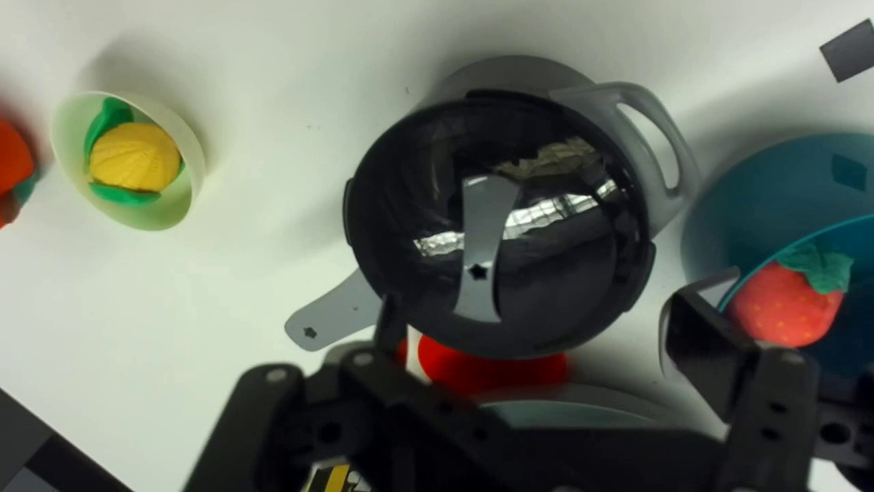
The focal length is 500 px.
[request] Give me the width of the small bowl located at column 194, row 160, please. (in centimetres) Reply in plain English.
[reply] The real width of the small bowl located at column 194, row 160 is roughly 8.2 cm.
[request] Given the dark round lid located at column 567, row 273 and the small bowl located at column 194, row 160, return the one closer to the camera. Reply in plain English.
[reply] Of the dark round lid located at column 567, row 273 and the small bowl located at column 194, row 160, the camera is closer to the dark round lid.
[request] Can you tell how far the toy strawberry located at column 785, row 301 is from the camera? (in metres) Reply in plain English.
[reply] In camera coordinates, the toy strawberry located at column 785, row 301 has a depth of 0.213 m.
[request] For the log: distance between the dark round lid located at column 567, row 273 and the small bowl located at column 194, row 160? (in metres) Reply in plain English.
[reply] The direct distance between the dark round lid located at column 567, row 273 and the small bowl located at column 194, row 160 works out to 0.208 m.
